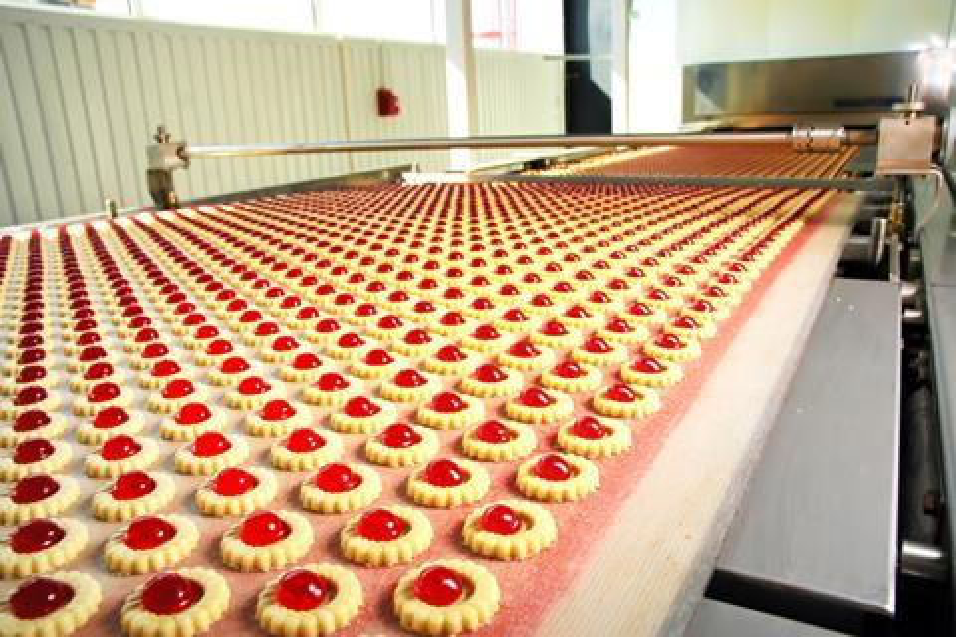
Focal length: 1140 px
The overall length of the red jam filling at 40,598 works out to 28 mm.
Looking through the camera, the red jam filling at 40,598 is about 500 mm away.
